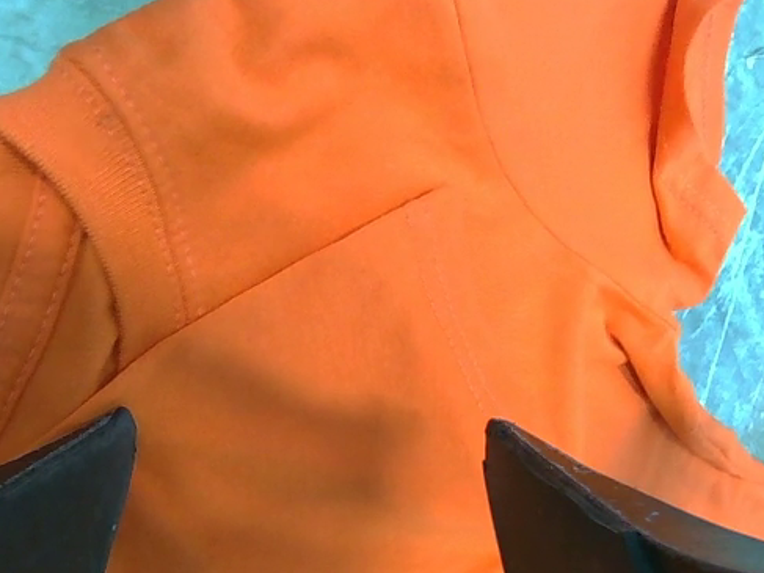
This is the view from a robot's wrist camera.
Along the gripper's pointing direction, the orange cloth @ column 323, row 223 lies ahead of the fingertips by 6.0 cm.
